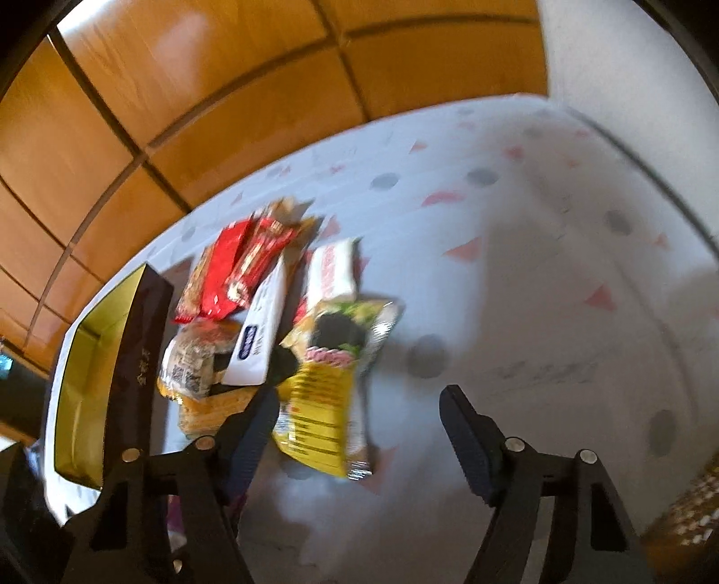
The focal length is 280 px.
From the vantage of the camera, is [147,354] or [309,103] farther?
[309,103]

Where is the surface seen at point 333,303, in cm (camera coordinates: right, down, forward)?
(-1.5, -0.6, 17.9)

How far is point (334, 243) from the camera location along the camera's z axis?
24.6 cm

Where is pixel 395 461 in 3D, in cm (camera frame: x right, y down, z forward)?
(2.2, 8.3, 13.9)

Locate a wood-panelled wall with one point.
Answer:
(224, 90)

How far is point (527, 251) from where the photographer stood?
0.581ft

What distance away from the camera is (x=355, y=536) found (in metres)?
0.120

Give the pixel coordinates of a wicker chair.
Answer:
(687, 499)

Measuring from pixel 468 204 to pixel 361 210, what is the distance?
10.2 cm

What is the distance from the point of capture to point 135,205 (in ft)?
1.313

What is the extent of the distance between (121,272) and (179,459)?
0.652 m

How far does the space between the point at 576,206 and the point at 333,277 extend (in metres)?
0.231

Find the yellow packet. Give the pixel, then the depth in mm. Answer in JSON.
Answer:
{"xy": [324, 404], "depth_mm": 137}

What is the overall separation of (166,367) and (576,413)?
0.942 ft

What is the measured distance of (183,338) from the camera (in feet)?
0.631

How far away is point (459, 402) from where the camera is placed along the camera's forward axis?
0.092m

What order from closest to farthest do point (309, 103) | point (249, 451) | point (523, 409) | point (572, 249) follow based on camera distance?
1. point (249, 451)
2. point (523, 409)
3. point (572, 249)
4. point (309, 103)

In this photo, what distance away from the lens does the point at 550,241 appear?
174mm

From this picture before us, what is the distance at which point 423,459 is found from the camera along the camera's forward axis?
5.28 inches

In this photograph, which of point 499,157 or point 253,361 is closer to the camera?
point 253,361
